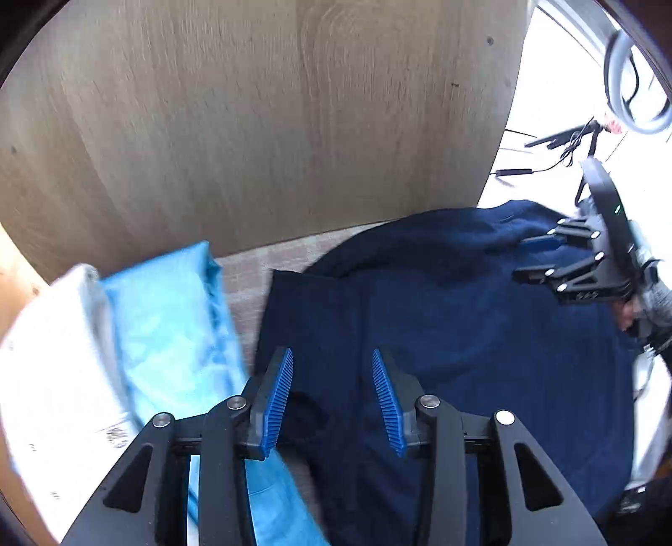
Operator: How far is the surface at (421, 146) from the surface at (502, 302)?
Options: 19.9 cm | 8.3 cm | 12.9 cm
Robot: 19.9 cm
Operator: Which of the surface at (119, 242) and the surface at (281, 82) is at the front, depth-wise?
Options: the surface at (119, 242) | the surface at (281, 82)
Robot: the surface at (281, 82)
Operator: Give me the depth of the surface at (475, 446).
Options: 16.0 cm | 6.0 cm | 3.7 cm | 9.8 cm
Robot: 6.0 cm
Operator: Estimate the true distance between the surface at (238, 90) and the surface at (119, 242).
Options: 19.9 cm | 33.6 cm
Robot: 19.9 cm
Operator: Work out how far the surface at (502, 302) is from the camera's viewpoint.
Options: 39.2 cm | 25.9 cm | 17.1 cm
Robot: 25.9 cm
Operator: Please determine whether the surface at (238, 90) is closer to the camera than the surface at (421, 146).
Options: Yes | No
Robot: Yes
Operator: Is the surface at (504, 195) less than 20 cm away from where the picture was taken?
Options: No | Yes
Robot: No
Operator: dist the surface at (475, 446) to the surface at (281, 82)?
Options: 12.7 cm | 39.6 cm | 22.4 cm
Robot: 22.4 cm
